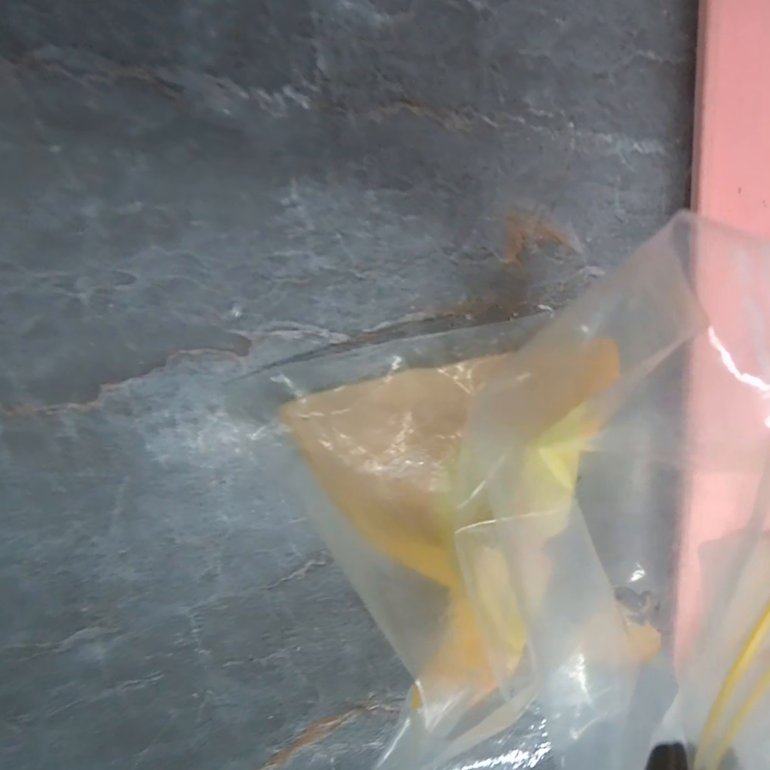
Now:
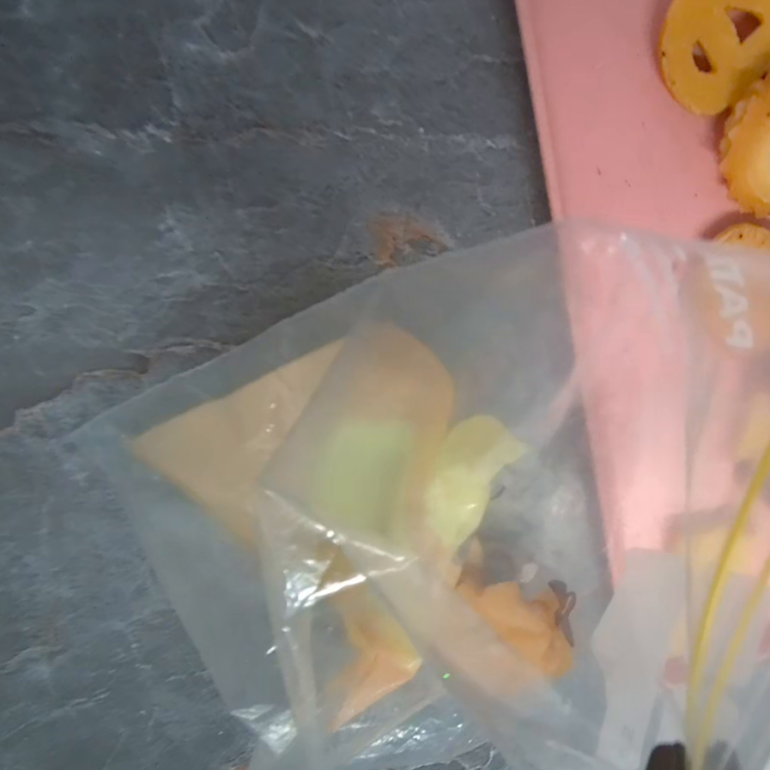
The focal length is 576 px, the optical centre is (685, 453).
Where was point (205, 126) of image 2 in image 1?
[347, 95]
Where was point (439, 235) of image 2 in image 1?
[568, 238]
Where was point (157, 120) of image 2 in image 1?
[297, 82]
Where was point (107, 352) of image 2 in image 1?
[208, 331]
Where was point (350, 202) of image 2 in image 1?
[486, 194]
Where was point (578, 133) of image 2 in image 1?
[728, 148]
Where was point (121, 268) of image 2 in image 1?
[235, 242]
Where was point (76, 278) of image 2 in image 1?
[185, 248]
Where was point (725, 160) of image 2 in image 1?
out of view
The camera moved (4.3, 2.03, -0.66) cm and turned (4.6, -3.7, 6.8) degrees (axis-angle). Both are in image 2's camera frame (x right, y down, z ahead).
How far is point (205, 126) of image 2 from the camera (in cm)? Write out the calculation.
Same point in image 1: (347, 95)
Lens distortion: small, but non-square pixels can throw off triangulation
Estimated depth: about 13.3 cm
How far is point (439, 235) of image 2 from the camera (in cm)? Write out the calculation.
Same point in image 1: (568, 238)
Lens distortion: small, but non-square pixels can throw off triangulation
Estimated depth: about 16.0 cm
